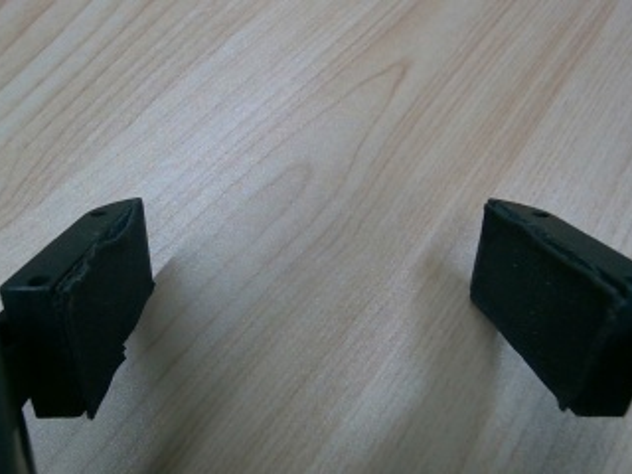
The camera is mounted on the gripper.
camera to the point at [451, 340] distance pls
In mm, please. Its depth is about 101 mm.
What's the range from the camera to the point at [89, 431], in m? Close to 0.09 m.
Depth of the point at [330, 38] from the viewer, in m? Looks like 0.14 m.
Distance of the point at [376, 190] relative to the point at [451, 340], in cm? Looks like 4 cm.
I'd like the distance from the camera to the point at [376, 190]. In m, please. Estimated at 0.12 m.
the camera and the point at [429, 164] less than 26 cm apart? yes
